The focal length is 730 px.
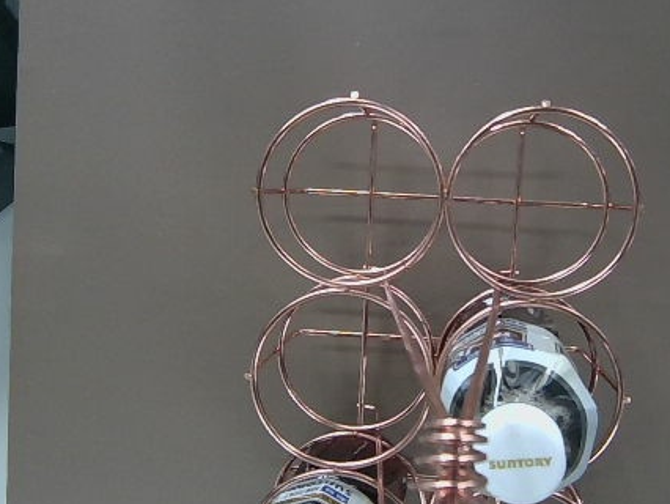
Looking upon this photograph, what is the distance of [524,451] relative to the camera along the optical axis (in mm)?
214

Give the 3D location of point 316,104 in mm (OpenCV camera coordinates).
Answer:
(-11, -95, 474)

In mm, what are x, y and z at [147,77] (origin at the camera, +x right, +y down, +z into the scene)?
(-122, -113, 488)

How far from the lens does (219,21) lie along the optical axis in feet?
1.582

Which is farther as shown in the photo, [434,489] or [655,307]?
[655,307]

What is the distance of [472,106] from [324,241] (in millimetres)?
128

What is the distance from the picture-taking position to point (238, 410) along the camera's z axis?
18.96 inches

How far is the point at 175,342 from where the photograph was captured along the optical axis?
48.7cm

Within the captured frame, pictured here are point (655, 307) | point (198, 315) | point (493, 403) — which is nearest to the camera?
point (493, 403)

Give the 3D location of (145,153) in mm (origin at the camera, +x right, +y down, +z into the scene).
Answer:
(-123, -64, 488)

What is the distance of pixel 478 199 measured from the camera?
45.9 centimetres

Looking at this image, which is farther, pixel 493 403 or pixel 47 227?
pixel 47 227

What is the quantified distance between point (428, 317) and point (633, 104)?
0.185 meters

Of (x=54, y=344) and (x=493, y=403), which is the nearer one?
(x=493, y=403)

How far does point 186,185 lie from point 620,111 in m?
0.281

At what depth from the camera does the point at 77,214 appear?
1.620 ft

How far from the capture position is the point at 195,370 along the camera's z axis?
1.591 ft

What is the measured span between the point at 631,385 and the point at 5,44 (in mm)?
475

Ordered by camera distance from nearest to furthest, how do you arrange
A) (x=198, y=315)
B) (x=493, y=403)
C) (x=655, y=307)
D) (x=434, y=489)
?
1. (x=434, y=489)
2. (x=493, y=403)
3. (x=655, y=307)
4. (x=198, y=315)

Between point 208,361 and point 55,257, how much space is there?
4.82 inches

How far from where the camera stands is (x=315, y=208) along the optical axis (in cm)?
47.5

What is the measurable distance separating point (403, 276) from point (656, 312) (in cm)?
16.1

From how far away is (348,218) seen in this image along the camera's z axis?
47.2 cm
